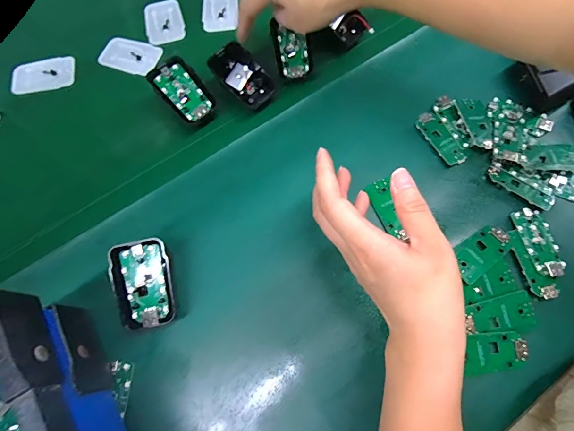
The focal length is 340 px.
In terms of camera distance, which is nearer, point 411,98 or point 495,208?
point 495,208

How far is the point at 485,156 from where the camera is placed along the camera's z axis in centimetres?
33.2

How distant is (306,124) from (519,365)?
0.288 meters

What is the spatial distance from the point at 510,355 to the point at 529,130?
0.227 m

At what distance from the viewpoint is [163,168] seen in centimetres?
37.1

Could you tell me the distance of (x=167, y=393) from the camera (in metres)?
0.284

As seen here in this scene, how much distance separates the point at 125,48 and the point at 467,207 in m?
0.426

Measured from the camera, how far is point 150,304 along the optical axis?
289mm

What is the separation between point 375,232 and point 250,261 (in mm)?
147

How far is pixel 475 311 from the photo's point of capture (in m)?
0.274

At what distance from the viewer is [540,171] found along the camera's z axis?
31.3 centimetres

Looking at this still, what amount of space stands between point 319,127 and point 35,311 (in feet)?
0.913

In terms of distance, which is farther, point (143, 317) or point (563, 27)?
point (143, 317)

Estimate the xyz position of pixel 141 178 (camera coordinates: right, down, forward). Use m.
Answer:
(-0.147, -0.037, 0.366)

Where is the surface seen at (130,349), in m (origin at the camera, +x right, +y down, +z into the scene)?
(-0.130, 0.112, 0.300)

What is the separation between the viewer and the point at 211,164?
1.154 feet

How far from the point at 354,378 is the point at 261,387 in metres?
0.075

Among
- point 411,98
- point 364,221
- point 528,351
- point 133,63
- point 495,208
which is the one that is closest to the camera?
point 364,221

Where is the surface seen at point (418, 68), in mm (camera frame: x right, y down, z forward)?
(147, -162, 367)

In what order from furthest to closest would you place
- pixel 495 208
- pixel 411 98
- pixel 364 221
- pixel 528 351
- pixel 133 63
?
pixel 133 63 → pixel 411 98 → pixel 495 208 → pixel 528 351 → pixel 364 221

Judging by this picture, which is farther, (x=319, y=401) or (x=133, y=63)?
(x=133, y=63)

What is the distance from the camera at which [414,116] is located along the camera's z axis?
355 mm

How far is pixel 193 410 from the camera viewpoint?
0.277 meters
